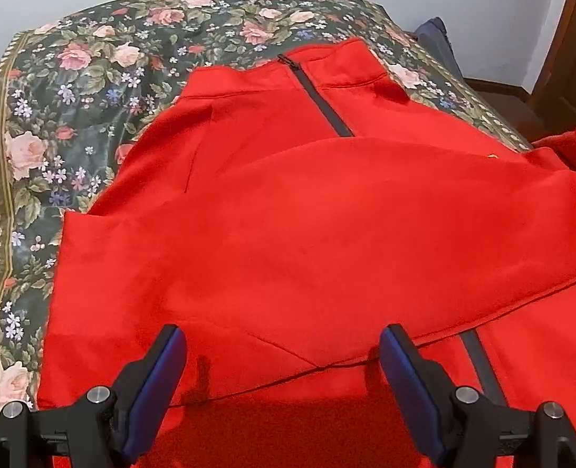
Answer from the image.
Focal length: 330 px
So how far away from us is point [55, 236] in this picture in millimetres? Number only.

285

How far back from the lens is point [430, 235] in millimetres? Number only.

175

What's the distance from my viewpoint to point [148, 73] in millimetres? Number only.

347

I need the actual distance from point [103, 369] to point [148, 73], not the on-screen one. I need it in millimetres. Number only.

344

please estimate depth for point [353, 414]
I need it in millimetres. Number only.

126

Going by depth from the camera, is point [55, 377] the nearer one relative to point [265, 48]? (Y/N)

Y

